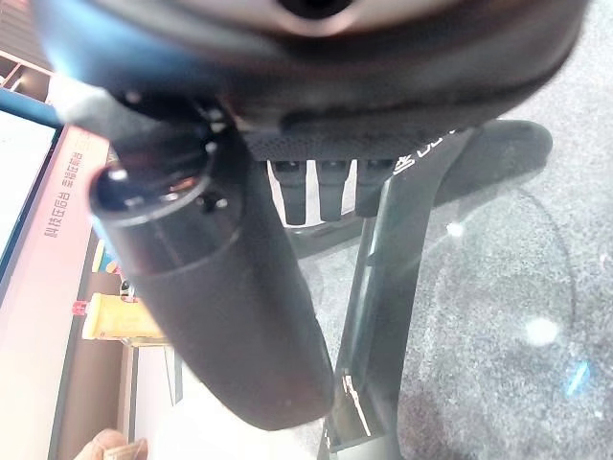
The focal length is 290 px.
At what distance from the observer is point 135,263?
0.06 meters

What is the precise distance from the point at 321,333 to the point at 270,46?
90mm

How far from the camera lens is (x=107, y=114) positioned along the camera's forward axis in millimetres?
50

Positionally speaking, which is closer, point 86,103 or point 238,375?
point 86,103

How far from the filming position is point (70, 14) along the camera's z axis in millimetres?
39

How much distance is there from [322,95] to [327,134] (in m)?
0.01

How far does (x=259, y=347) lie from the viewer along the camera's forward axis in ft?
0.25

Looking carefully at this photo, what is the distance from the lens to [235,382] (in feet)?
0.28

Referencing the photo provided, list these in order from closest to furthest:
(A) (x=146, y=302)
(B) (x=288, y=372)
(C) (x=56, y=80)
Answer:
(C) (x=56, y=80) < (A) (x=146, y=302) < (B) (x=288, y=372)

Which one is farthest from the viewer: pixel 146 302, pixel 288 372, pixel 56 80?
pixel 288 372

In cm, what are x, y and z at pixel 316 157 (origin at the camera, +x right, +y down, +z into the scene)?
(0.3, -2.1, 7.2)

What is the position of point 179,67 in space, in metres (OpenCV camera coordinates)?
(-0.021, -0.029, 0.048)

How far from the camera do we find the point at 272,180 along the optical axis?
0.11 meters

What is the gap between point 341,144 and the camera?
0.07 meters

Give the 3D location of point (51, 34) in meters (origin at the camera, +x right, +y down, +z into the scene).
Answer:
(-0.036, -0.030, 0.041)

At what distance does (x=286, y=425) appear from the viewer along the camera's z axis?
0.376 ft

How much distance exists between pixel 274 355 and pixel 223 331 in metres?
0.02

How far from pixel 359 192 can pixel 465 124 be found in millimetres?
67

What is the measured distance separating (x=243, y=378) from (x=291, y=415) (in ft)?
0.12

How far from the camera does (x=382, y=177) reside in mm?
111

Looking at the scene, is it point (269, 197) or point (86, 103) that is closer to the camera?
point (86, 103)

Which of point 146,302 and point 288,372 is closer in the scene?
point 146,302

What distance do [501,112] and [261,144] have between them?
0.05m
